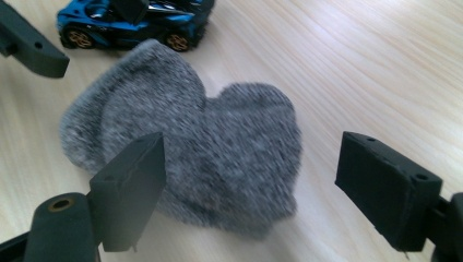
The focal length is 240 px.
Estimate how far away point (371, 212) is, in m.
0.071
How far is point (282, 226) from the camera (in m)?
0.144
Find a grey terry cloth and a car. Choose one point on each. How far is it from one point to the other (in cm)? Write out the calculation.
Grey terry cloth: at (232, 135), depth ≈ 12.8 cm
Car: at (92, 25), depth ≈ 20.3 cm
Difference across the image ≈ 15.2 cm
Depth difference = 20.3 - 12.8 = 7.5 cm
Total distance = sqrt(difference across the image^2 + depth difference^2) = sqrt(15.2^2 + 7.5^2) = 16.9 cm
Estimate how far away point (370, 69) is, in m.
0.206
